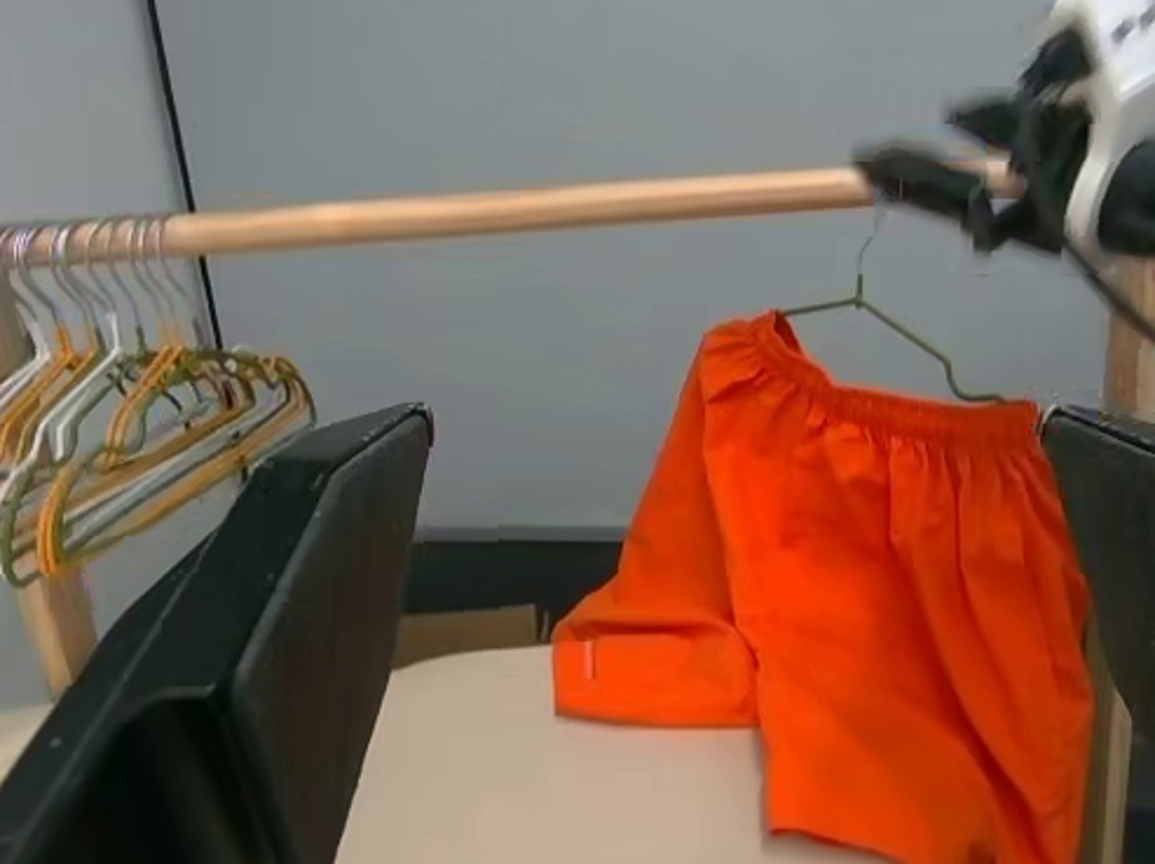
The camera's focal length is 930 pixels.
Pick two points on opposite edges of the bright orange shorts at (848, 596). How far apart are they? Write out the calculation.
True size ≈ 34.2 cm
Edges: (636, 515), (1088, 688)
Size in the image = √((1088 - 636)² + (688 - 515)²) = 484 px
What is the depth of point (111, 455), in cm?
55.4
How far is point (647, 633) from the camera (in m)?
0.651
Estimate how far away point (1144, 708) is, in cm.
8.7
